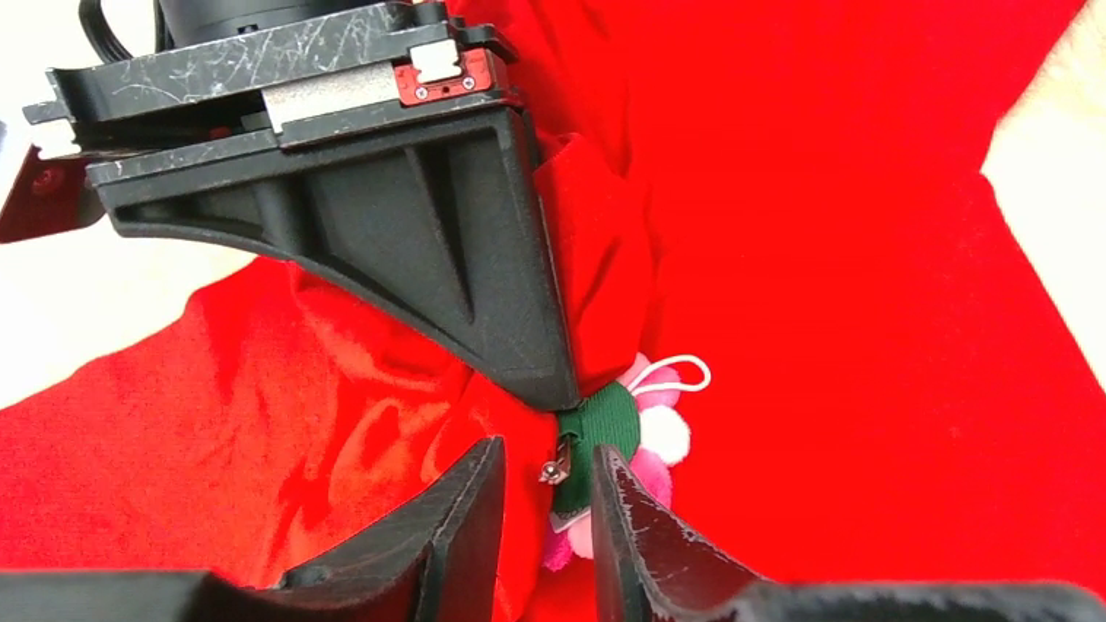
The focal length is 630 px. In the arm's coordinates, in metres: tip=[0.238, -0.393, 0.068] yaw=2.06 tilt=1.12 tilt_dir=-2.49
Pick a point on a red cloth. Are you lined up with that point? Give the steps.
Red cloth: pixel (787, 247)
Where the gripper would land, going straight down: (607, 471)
Gap right in the image ~ 0.059 m
Gap up in the image ~ 0.067 m
Image right, in the arm's axes = (cos(yaw), sin(yaw)) = (cos(2.06), sin(2.06)) = (-0.470, 0.883)
Image up, in the arm's axes = (-sin(yaw), cos(yaw)) = (-0.883, -0.470)
Move = gap right * image right + gap up * image up = 0.059 * (-0.470, 0.883) + 0.067 * (-0.883, -0.470) = (-0.087, 0.021) m
Goal = tip + move = (0.238, -0.393) + (-0.087, 0.021) = (0.151, -0.372) m
Length of the move = sqrt((-0.087)**2 + 0.021**2) = 0.089 m
Lined up (within 0.02 m)? 0.089 >= 0.02, so no
